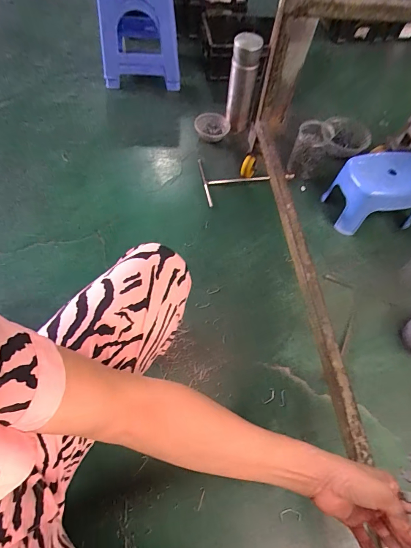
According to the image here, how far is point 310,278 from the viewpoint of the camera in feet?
2.19

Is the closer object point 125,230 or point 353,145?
point 125,230

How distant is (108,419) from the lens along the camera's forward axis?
0.856 feet

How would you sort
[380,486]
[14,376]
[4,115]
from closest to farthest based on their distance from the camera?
[14,376], [380,486], [4,115]

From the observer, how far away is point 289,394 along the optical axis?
680mm

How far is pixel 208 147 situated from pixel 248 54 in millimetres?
269

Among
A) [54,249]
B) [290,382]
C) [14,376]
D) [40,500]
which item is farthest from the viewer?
[54,249]

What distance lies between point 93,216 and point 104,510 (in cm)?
71.1

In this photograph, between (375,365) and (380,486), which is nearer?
(380,486)

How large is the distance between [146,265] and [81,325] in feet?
0.39

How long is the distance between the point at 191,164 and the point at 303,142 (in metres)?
0.35

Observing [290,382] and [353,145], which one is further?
[353,145]

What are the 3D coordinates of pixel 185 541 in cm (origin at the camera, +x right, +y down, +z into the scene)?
(-3.7, 49.7, 52.5)

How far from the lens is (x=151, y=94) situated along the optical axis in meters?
1.33

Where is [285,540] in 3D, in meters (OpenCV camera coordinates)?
(0.151, 0.500, 0.529)

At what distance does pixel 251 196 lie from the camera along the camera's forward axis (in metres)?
1.02

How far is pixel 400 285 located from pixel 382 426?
379 mm

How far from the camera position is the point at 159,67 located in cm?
126.4

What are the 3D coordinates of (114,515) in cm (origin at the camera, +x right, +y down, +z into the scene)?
(-16.9, 45.1, 53.7)

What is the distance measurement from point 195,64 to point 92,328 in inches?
53.63

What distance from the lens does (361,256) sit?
2.981ft

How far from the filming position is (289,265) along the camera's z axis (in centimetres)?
87.4

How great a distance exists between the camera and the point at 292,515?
1.806 feet
